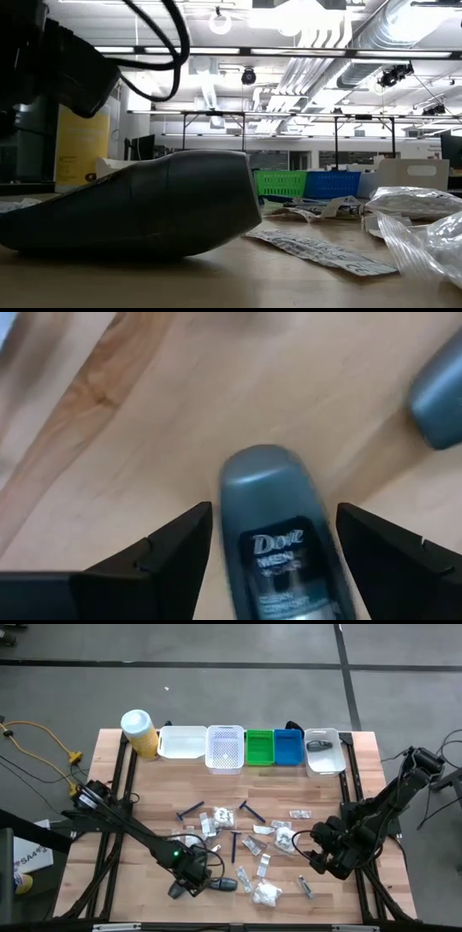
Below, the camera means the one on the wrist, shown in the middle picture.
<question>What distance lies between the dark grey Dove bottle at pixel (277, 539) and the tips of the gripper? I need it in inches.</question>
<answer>0.7</answer>
